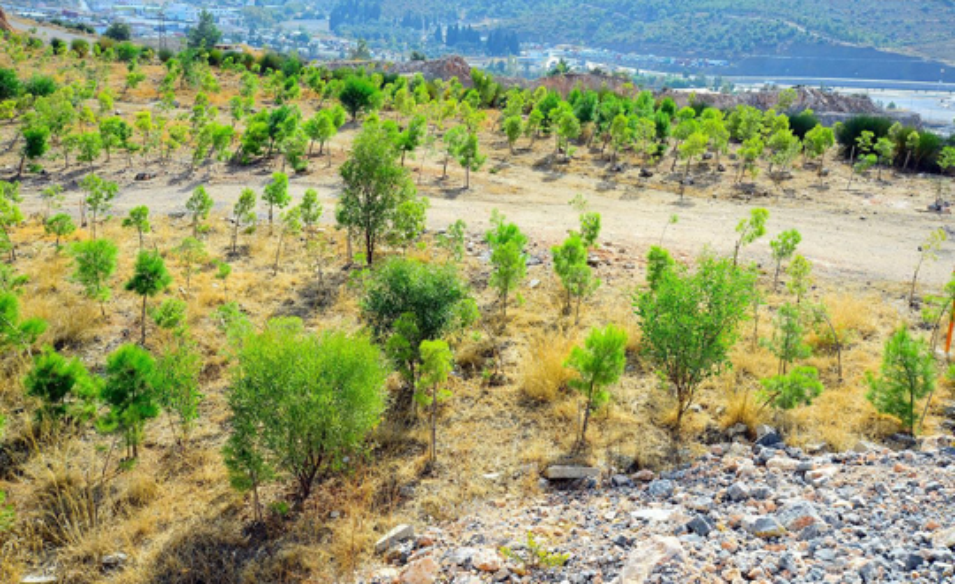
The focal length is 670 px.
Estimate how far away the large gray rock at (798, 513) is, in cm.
516.0
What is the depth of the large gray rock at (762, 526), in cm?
509.4
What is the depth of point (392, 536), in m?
5.898
